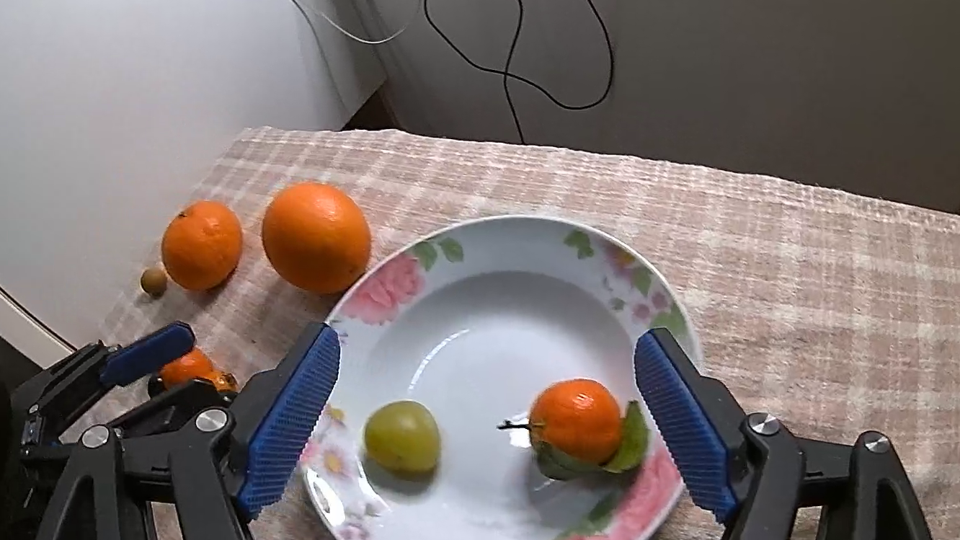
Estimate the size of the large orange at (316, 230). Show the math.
True size ≈ 6.4 cm
Edge pixels: (316, 183), (316, 292)
Apparent size = 292 − 183 = 109 px
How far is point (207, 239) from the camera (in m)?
0.287
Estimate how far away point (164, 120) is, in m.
0.405
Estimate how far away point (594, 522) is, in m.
0.130
